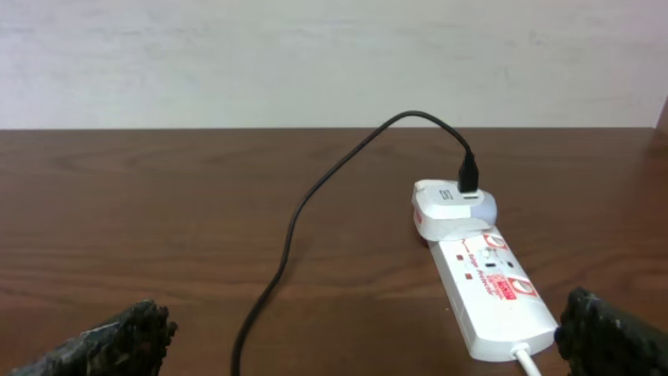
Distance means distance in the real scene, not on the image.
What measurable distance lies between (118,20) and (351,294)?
482 mm

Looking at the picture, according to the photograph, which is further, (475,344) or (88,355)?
(475,344)

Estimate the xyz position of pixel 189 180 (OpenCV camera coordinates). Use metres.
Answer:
(-0.173, -0.009, 0.482)

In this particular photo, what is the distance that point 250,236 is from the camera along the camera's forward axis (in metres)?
0.387

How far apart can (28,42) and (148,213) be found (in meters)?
0.335

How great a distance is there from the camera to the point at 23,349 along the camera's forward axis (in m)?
0.282

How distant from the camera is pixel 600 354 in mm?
78

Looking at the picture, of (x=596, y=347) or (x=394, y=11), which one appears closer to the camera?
(x=596, y=347)

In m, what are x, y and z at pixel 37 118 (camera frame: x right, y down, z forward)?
(-0.437, -0.103, 0.600)

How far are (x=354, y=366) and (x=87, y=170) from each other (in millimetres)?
423

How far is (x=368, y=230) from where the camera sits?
394 mm

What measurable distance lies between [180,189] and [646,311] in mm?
466

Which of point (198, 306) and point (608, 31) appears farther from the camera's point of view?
point (608, 31)

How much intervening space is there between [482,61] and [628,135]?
26.7cm

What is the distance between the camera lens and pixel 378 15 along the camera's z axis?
546 millimetres

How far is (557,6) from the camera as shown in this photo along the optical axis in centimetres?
54.6

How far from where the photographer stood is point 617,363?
74 mm

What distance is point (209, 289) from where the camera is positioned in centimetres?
32.8

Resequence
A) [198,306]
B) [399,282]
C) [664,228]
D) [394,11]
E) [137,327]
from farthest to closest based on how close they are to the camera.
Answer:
[394,11] > [664,228] > [399,282] > [198,306] > [137,327]

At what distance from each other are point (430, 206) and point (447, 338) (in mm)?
107

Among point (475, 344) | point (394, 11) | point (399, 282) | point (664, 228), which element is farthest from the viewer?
point (394, 11)

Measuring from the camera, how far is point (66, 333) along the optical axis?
0.293 meters

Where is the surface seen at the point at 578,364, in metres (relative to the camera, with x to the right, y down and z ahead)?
(0.055, 0.040, 0.086)
